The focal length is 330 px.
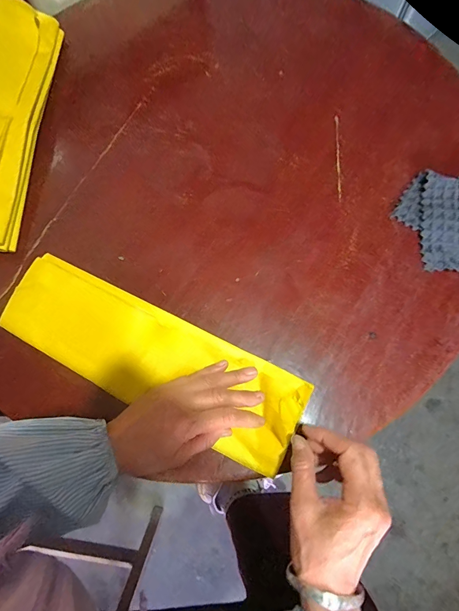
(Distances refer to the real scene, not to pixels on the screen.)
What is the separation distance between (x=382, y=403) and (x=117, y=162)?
0.449 metres

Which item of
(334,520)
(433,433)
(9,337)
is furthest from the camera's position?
(433,433)

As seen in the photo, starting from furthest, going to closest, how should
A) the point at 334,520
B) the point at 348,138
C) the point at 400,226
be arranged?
1. the point at 348,138
2. the point at 400,226
3. the point at 334,520

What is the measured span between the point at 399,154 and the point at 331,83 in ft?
0.455

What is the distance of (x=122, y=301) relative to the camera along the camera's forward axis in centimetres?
37.6

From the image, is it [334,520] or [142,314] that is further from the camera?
[142,314]

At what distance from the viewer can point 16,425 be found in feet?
0.928

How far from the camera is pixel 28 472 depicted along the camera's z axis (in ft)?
0.858

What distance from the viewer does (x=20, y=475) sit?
25.9 centimetres

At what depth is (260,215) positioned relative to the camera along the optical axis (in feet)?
1.454

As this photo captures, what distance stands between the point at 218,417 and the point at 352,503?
0.425ft

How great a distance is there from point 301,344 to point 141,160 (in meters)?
0.324

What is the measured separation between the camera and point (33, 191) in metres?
0.429

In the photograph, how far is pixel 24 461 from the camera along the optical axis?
0.878ft

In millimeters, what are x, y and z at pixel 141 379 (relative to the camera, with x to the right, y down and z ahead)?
(-98, 83, 352)

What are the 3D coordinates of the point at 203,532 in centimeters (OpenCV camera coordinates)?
(-6.6, 55.6, 75.4)

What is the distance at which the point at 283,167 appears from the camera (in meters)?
0.464

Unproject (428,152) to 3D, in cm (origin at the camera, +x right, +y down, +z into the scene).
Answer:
(25.6, -19.5, 47.6)

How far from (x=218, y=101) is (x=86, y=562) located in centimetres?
84.5

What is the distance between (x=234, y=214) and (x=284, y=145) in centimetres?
12.2

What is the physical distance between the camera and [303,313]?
404mm

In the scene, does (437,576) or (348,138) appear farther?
(437,576)

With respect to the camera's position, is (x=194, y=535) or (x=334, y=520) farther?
(x=194, y=535)
